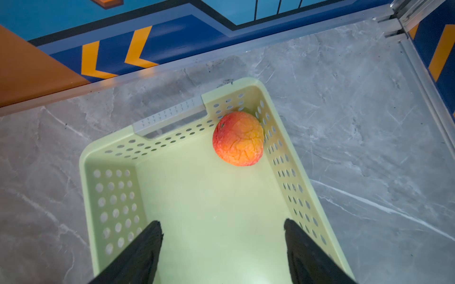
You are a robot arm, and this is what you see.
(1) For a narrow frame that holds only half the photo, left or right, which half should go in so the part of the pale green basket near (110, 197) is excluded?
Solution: right
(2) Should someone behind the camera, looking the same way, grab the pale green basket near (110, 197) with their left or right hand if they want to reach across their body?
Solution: right
